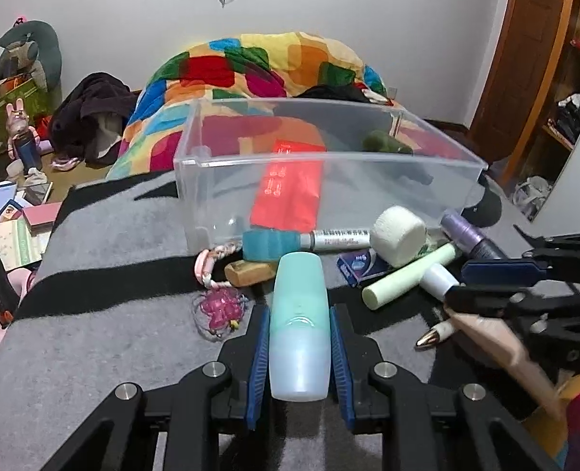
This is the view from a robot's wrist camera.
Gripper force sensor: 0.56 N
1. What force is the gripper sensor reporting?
The gripper force sensor reports 0.56 N.
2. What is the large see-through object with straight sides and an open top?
It is a clear plastic bin.
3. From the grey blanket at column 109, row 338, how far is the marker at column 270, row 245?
11.7 cm
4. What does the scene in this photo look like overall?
An assortment of small objects lies on a grey and black striped cloth in a cluttered room. Dark gripper parts reach in from the bottom and the right. Colourful patterned fabric and a bright wall are visible in the background.
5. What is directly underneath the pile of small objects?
A striped cloth
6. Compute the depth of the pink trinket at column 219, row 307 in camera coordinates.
16.9 cm
